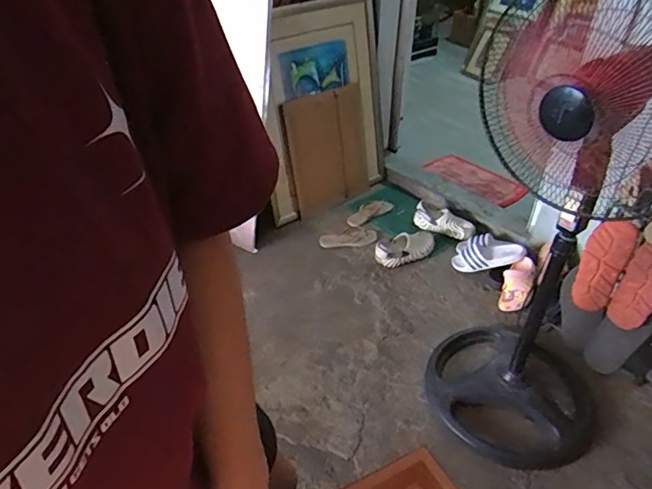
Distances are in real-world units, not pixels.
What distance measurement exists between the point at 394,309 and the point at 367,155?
0.85 meters

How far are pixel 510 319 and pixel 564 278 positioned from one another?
0.735ft

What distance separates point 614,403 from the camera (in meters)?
1.50

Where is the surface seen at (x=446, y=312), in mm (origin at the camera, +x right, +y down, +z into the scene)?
(422, 239, 1762)

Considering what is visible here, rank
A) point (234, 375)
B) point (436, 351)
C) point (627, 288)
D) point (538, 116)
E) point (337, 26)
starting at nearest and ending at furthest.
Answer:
point (234, 375)
point (538, 116)
point (627, 288)
point (436, 351)
point (337, 26)

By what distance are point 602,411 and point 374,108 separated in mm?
1516

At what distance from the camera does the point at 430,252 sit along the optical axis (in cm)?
203.2

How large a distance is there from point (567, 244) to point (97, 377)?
1.18 m

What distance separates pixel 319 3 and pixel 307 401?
60.49 inches

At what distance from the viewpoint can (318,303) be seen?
1.86 m

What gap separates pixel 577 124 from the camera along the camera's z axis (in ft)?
2.86

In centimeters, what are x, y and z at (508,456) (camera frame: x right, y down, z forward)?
(48.6, 56.6, 134.6)

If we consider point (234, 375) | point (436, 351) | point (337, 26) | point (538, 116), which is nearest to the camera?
point (234, 375)

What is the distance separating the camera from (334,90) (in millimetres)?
2121

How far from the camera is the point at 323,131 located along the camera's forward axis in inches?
85.04

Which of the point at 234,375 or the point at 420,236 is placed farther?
the point at 420,236

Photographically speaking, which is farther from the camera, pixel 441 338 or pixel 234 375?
pixel 441 338

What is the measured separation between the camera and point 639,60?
805 millimetres

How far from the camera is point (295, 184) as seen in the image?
7.162 feet

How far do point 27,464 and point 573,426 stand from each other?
152.6 cm

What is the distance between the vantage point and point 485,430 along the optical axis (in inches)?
54.95

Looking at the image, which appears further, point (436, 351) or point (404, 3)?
point (404, 3)

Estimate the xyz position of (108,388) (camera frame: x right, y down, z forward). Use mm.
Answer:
(-108, 72, 249)
